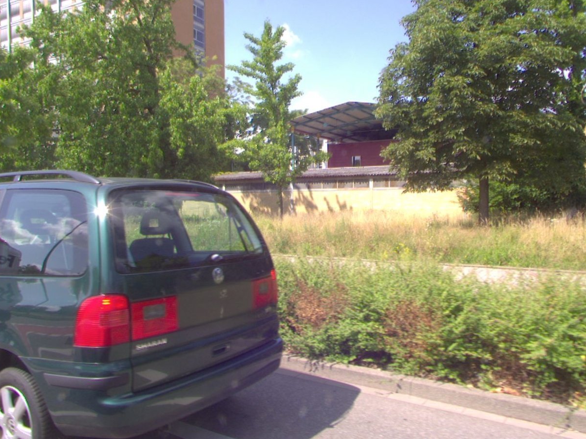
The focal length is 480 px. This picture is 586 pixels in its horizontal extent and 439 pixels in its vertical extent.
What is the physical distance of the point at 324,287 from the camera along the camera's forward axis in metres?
5.36

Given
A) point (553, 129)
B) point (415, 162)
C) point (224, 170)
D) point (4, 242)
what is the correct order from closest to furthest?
point (4, 242), point (553, 129), point (415, 162), point (224, 170)

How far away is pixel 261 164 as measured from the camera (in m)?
19.3

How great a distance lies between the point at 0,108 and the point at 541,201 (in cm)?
1978

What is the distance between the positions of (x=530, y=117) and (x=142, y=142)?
15.6 meters

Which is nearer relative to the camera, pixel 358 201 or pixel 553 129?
pixel 553 129

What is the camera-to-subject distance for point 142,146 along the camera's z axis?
69.3 feet

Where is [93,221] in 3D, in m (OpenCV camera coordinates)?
(-1.07, 0.01, 2.60)

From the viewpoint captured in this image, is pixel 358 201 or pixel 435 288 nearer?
pixel 435 288

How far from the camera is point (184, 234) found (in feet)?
13.6

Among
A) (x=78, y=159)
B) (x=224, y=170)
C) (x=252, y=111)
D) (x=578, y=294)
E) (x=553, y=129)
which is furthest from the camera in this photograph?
(x=224, y=170)

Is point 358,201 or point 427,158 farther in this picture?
point 358,201

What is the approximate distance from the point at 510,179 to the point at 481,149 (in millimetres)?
2360

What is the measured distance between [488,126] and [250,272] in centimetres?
1273

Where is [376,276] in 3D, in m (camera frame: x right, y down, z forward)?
(0.90, 0.59, 5.11)

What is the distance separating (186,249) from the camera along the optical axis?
4.29 meters

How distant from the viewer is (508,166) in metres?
13.7

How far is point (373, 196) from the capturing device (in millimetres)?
27518

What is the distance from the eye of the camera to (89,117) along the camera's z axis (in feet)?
80.0

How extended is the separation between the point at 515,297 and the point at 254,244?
2977 mm

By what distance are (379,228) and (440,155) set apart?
4737 mm

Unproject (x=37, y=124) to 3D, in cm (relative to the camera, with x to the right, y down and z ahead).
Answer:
(-538, -193, 1020)

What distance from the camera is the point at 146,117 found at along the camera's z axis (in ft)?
73.3
